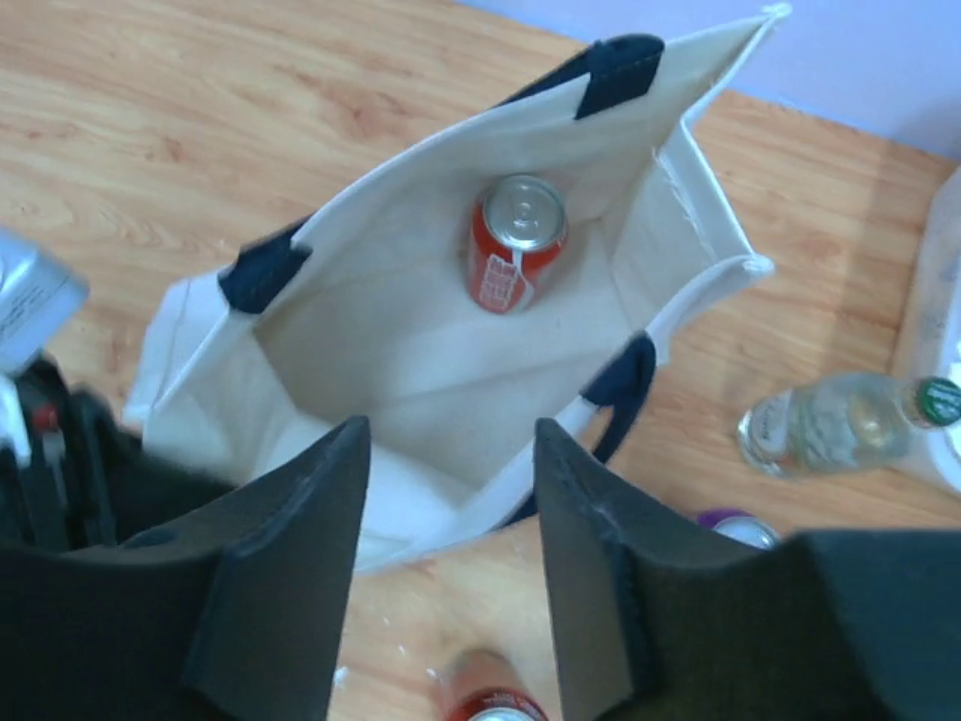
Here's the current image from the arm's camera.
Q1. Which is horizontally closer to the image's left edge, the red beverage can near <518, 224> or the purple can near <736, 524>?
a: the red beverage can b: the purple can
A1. a

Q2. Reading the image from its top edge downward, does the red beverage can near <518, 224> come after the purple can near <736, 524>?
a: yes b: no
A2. b

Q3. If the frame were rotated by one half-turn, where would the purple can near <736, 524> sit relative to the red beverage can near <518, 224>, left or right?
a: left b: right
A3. a

